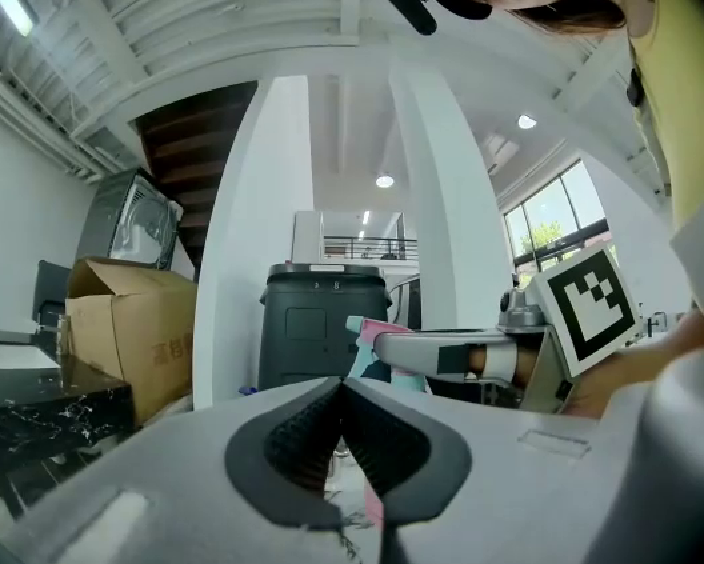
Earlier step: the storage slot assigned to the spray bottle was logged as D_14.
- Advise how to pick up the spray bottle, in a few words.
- Grip it firmly around the neck.
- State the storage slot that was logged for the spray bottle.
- The spray bottle was assigned to storage slot D_14.
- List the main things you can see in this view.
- There is an open cardboard box, a dark lidded bin, a pink and teal spray bottle, a black-and-white square marker, a staircase, white pillars and part of a person.
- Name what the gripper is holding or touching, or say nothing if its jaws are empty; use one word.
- Nothing
- I need to know which is nearer the camera, the surface at <294, 164> or the surface at <459, 190>.
- the surface at <459, 190>
